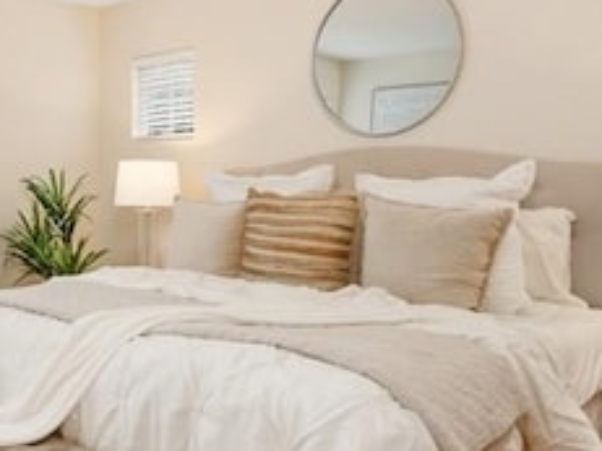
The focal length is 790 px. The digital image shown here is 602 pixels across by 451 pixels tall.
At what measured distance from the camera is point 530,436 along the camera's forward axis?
239cm

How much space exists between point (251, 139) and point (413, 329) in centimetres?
215

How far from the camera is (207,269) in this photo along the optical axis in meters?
3.57

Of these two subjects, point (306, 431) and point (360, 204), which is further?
point (360, 204)

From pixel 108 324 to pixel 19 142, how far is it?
2.72 meters

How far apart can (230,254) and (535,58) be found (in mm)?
1502

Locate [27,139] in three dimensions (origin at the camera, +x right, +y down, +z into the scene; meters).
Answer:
(-1.75, -0.55, 4.76)

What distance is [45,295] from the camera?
284 cm

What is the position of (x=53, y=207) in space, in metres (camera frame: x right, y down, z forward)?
(-1.55, -0.11, 4.69)

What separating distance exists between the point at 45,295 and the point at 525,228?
184 centimetres

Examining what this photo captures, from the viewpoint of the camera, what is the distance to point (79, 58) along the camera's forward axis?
5.11 metres

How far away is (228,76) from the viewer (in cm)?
452

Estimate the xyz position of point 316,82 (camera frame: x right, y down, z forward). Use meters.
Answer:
(0.05, -0.74, 4.13)

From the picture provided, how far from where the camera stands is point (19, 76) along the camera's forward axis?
470 centimetres

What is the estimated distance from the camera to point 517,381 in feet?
7.68

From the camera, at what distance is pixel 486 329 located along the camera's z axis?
2.62m

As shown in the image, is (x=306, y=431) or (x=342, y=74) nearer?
(x=306, y=431)

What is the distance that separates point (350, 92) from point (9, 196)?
2.20 meters

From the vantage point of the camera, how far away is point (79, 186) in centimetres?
511

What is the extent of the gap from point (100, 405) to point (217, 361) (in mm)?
397
